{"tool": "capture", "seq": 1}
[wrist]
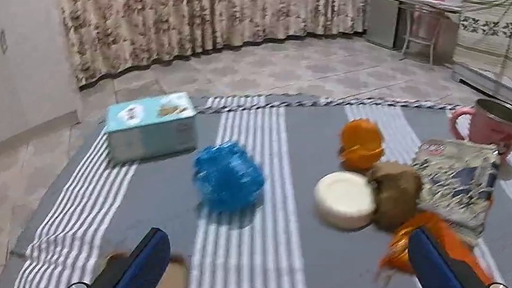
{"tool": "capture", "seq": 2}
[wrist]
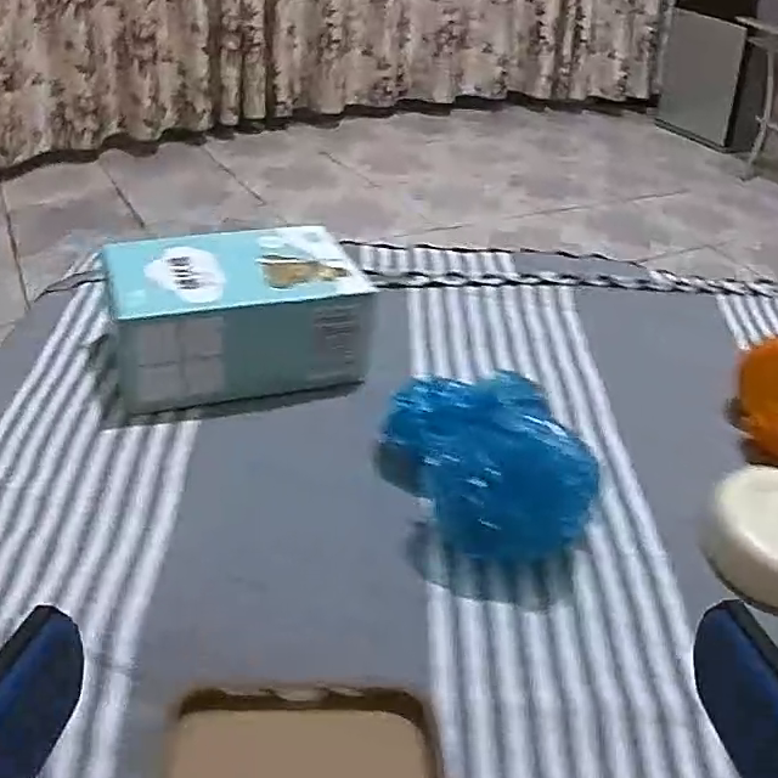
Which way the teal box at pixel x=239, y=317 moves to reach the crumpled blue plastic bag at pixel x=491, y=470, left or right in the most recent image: right.
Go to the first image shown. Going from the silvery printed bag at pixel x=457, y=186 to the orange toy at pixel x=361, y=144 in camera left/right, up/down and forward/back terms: 77 mm to the left, 40 mm up and 80 mm forward.
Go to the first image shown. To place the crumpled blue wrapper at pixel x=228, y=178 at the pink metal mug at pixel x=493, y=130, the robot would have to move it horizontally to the right in the image.
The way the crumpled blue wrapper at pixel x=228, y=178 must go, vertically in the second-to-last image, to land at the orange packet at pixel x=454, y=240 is down.
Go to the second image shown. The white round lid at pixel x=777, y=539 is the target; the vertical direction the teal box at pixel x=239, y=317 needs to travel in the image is down.
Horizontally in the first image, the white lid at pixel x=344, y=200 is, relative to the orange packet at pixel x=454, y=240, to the left.
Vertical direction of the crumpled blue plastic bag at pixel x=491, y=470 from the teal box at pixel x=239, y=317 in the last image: down
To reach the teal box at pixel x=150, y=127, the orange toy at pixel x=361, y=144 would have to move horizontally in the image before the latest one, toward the left.
